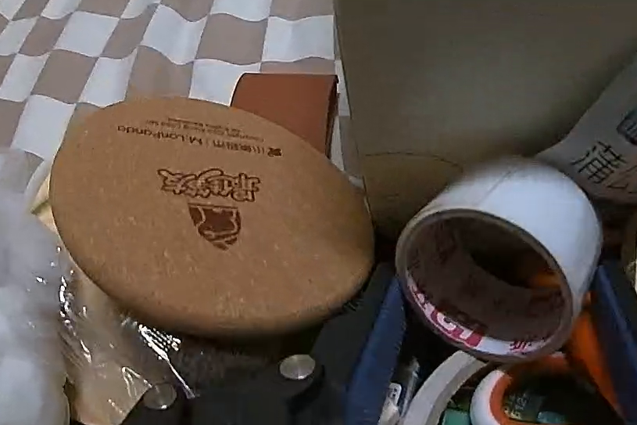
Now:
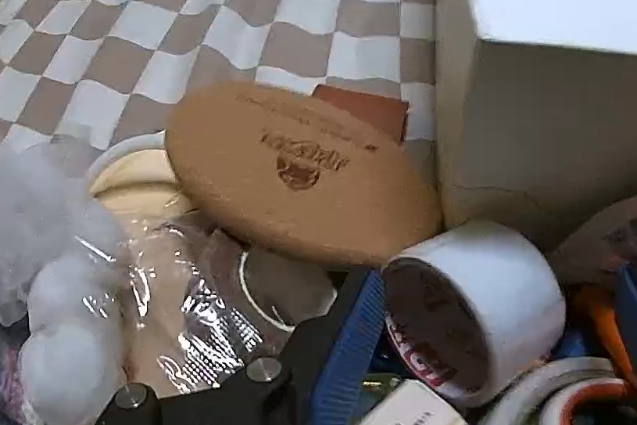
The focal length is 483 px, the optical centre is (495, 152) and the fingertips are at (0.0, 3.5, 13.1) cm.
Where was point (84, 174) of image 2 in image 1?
[25, 190]
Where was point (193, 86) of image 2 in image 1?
[132, 88]
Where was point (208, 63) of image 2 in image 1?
[147, 63]
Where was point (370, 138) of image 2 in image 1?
[274, 139]
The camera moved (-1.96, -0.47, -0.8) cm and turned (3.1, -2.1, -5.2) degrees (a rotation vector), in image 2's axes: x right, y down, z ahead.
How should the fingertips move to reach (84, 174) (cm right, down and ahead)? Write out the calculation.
Match in image 1: (25, 190)
Lens distortion: too large to triangulate
Estimated depth ≈ 16.4 cm
Right of the camera ≈ -19.3 cm
Down from the camera ≈ 1.0 cm
Offset = (right, down, depth) - fingertips = (-19.3, 1.0, 16.4) - (0.0, 3.5, 13.1) = (-19.3, -2.5, 3.3) cm
Between the fingers? no
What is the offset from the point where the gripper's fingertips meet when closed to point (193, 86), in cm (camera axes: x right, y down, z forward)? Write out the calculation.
Match in image 1: (132, 88)
Lens distortion: too large to triangulate
Estimated depth ≈ 21.2 cm
Right of the camera ≈ -15.6 cm
Down from the camera ≈ -3.4 cm
Offset = (right, down, depth) - fingertips = (-15.6, -3.4, 21.2) - (0.0, 3.5, 13.1) = (-15.6, -6.9, 8.1) cm
Between the fingers? no
